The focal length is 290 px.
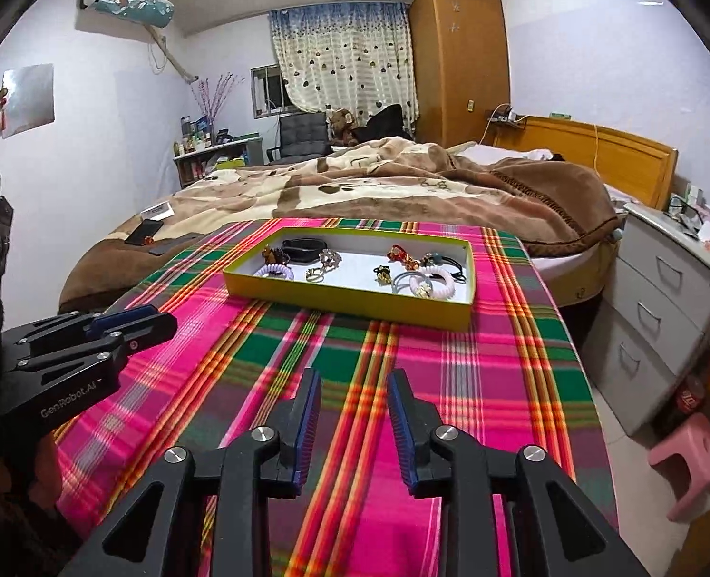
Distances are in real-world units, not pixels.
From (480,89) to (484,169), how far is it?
1.072m

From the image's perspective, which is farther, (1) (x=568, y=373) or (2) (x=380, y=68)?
(2) (x=380, y=68)

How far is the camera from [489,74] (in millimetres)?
1557

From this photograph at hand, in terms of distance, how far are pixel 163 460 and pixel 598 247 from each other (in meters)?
0.956

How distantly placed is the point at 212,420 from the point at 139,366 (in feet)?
0.416

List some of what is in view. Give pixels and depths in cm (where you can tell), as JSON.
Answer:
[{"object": "pink stool", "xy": [702, 451]}, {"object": "yellow-green tray", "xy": [345, 302], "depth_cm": 29.0}]

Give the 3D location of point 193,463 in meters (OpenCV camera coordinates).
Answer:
(-0.045, 0.048, 0.061)

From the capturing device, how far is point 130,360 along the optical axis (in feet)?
0.802

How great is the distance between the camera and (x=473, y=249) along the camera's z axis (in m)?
0.422

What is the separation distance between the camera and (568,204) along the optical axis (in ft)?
2.277

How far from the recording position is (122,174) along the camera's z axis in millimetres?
1466

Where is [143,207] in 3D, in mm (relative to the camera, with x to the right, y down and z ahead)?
(-1599, -640, 1738)

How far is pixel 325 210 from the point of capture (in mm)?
799

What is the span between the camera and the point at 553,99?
3.850 ft

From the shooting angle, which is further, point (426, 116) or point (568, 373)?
point (426, 116)

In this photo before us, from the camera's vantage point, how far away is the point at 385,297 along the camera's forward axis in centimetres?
27.0

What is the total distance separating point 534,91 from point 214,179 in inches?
80.90
